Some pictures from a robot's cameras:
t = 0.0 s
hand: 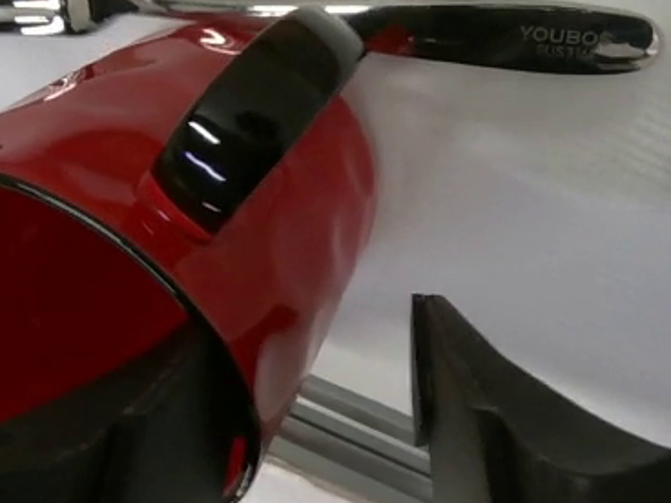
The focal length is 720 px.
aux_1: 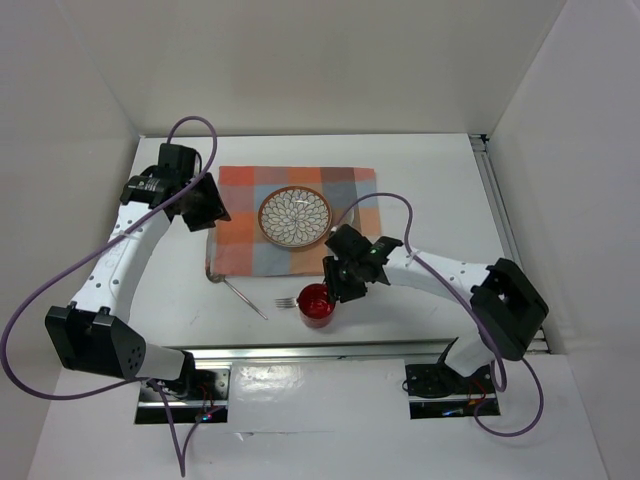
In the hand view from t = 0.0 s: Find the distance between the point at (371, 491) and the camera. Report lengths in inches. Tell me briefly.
Roughly 10.3 in from the viewpoint.
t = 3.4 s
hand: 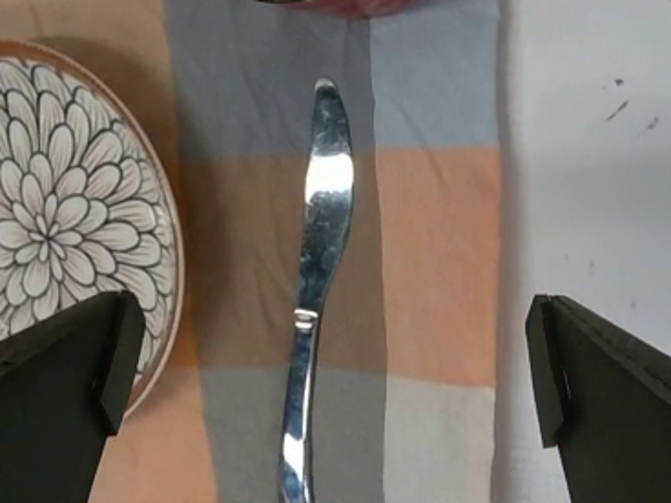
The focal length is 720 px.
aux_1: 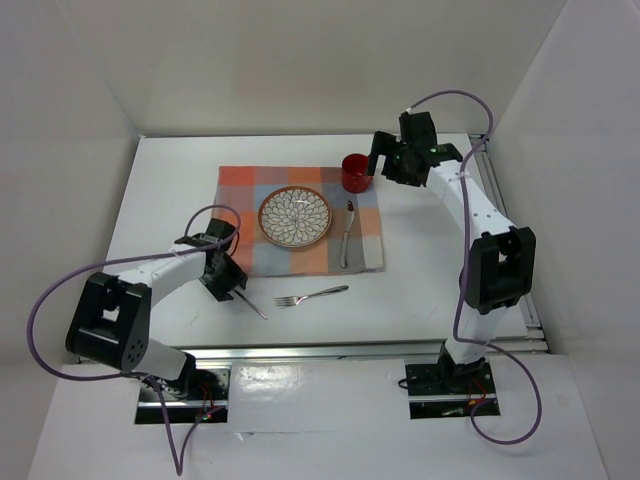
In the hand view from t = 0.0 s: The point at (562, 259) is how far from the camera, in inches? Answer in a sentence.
The camera is 7.2 in from the point at (562, 259).
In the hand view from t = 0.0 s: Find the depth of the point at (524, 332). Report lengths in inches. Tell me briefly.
Around 7.9 in.
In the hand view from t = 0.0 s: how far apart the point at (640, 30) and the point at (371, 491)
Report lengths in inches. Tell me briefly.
7.2 in
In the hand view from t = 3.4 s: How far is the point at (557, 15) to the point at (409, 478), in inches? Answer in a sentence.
They're about 8.4 in apart.
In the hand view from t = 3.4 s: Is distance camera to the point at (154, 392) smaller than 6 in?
no
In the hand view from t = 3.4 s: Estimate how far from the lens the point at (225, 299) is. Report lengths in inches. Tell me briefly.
Roughly 13.9 in from the viewpoint.
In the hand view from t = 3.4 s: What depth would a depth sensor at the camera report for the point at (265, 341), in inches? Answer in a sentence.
It's about 13.8 in away.
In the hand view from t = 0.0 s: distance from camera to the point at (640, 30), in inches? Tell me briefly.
5.6 in from the camera.
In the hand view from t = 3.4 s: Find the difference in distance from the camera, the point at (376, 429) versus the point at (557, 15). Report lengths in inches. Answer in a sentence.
The point at (376, 429) is 2.0 in farther back.
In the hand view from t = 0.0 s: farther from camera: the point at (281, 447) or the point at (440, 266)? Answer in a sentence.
The point at (281, 447) is more distant.
